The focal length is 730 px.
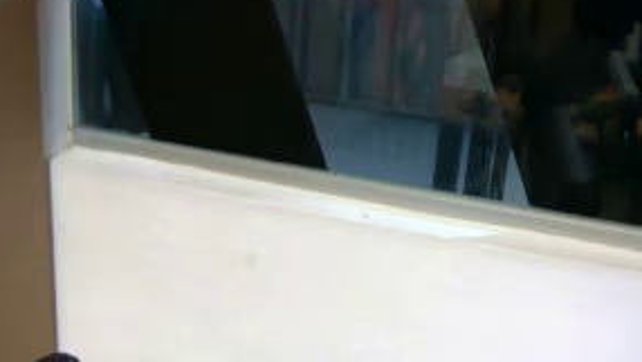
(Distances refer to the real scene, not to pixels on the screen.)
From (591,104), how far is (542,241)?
0.441 ft

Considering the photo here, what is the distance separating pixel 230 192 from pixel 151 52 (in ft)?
0.563

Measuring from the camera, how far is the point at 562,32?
62.9 centimetres

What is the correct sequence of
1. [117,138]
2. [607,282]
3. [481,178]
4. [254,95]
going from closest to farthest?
[607,282], [481,178], [254,95], [117,138]

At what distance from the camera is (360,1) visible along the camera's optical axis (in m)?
0.694

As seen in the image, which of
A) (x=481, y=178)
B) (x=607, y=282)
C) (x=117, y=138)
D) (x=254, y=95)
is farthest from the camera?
(x=117, y=138)

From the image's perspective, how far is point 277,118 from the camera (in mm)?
763

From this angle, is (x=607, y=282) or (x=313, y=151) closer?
(x=607, y=282)

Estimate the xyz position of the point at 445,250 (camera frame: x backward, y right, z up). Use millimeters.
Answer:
(-693, 120, -66)

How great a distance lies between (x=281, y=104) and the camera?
2.481 ft

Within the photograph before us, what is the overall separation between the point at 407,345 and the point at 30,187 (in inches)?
16.94

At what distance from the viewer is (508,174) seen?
0.686m

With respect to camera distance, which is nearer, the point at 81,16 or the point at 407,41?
the point at 407,41

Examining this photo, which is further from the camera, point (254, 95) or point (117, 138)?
point (117, 138)

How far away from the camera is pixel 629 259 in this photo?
62.9 centimetres

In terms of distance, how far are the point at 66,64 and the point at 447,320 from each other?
48.5cm

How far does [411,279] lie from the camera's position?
28.20 inches

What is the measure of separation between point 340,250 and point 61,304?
354 millimetres

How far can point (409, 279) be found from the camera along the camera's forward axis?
28.24 inches

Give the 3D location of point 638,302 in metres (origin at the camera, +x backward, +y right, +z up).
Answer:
(-0.632, 0.287, -0.111)

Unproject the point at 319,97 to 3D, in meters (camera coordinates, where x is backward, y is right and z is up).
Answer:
(-0.738, 0.001, 0.084)

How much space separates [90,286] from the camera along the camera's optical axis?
0.868m

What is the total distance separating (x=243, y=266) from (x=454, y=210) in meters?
0.233
